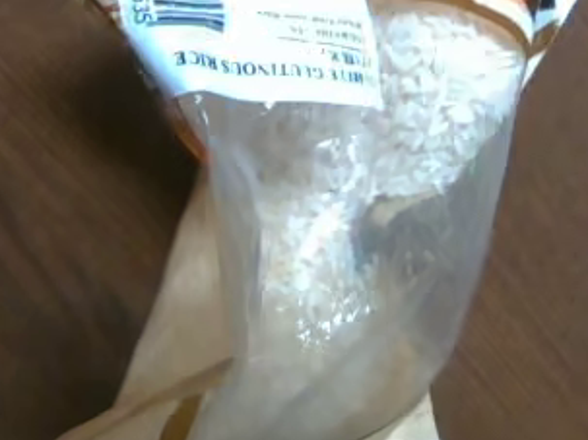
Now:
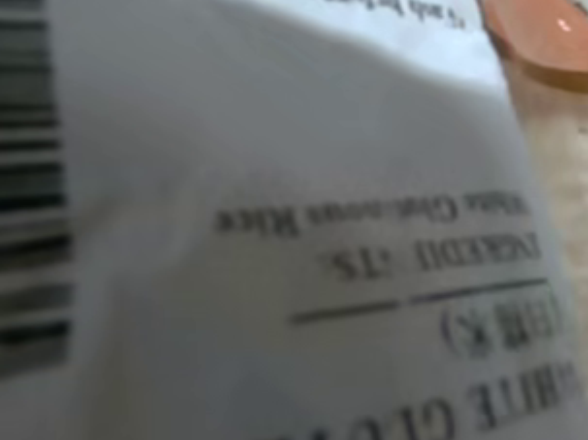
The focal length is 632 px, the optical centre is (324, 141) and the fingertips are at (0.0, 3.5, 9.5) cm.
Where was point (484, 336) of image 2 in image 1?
[337, 58]
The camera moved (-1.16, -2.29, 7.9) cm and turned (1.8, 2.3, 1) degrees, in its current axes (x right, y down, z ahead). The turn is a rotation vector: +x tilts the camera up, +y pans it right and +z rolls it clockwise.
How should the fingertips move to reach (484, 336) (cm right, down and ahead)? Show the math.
Same point in image 1: (337, 58)
Lens distortion: small
Without the rotation = (337, 58) rotated by (-1.8, -2.3, -1) degrees = (310, 78)
Disparity in y = 78 - 336 = -258 px
Pixels from centre = 78 - 141 = -63 px
Depth = (focal length * move down - pixels from centre * move ahead) / disparity = (632 * (-2.29) - (-63) * 7.9) / (-258) = (-1447.28 - (-497.7)) / (-258) = -949.58 / (-258) = 3.7 cm
Right of the camera = (x - centre x) * depth / focal length = (484 - 324) * 3.7 / 632 = 0.9 cm
Down from the camera = (y - centre y) * depth / focal length = (336 - 141) * 3.7 / 632 = 1.1 cm
From the fingertips = (right, down, depth) - fingertips = (0.9, 1.1, 3.7) - (0.0, 3.5, 9.5) = (0.9, -2.4, -5.8) cm
Between the fingers? no
